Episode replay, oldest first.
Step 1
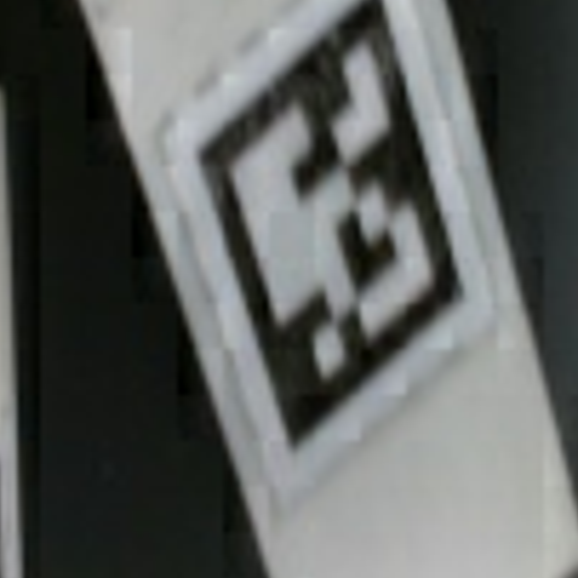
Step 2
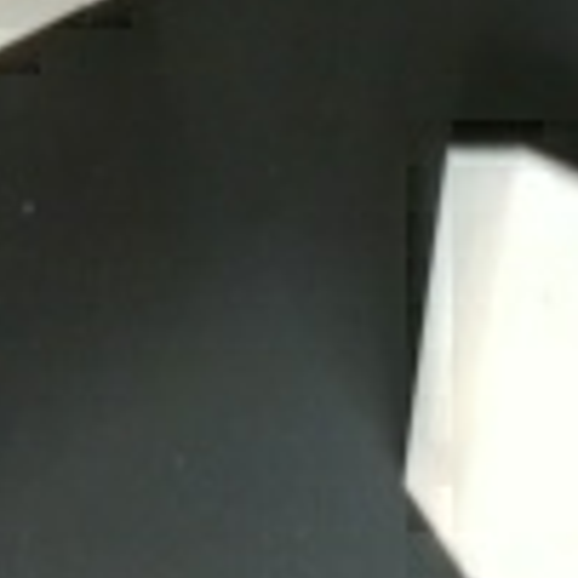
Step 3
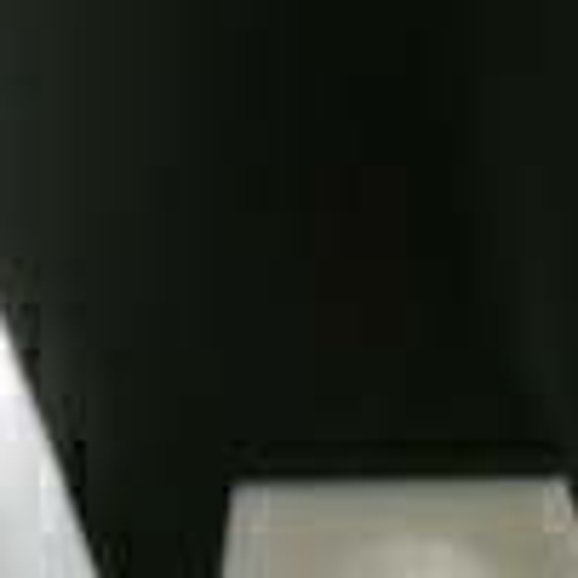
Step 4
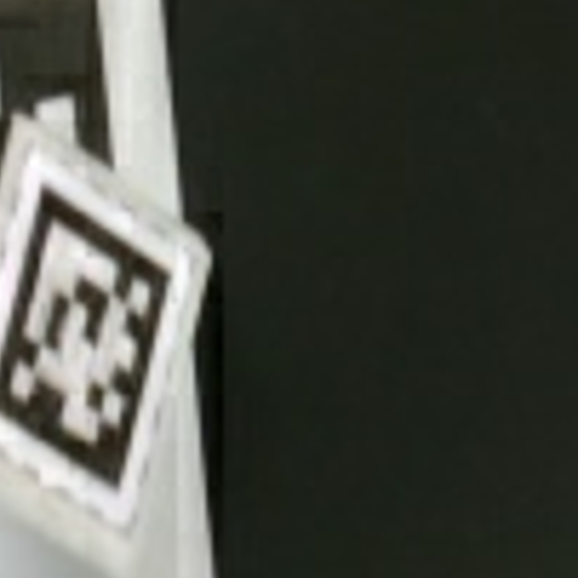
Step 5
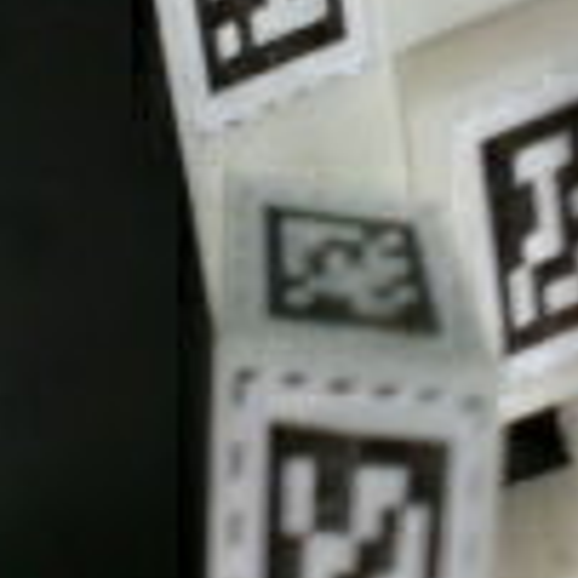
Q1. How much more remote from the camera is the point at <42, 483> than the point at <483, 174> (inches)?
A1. 4.3 in

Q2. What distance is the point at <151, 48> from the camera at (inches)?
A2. 8.7 in

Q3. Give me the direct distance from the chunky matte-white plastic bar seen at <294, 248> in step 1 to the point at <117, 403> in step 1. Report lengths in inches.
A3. 1.7 in

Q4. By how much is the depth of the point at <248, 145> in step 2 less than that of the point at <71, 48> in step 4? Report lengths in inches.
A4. 1.0 in

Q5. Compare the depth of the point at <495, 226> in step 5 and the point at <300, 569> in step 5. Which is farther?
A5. the point at <495, 226> in step 5

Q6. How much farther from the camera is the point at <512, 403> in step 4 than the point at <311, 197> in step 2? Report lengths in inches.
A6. 1.5 in

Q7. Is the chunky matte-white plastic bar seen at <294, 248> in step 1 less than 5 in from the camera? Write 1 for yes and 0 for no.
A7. 1

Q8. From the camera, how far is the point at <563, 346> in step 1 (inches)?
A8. 4.9 in

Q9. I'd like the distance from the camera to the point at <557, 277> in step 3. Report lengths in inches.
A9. 3.1 in

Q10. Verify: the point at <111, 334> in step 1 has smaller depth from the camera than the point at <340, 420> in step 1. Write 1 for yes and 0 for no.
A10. 0

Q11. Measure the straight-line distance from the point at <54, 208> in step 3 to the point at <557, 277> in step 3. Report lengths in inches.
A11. 1.7 in

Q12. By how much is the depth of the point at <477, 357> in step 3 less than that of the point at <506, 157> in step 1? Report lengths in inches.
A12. 1.5 in

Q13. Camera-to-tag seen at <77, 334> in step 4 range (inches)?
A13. 5.2 in

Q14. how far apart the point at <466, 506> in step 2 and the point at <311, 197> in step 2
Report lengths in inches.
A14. 1.5 in

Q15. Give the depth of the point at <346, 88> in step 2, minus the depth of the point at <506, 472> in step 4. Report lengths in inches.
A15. -1.5 in

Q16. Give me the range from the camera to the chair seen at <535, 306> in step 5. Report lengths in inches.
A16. 5.3 in

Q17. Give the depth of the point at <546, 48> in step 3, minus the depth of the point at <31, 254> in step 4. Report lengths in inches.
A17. -2.2 in

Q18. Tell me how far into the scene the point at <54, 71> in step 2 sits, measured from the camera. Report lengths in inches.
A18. 5.2 in

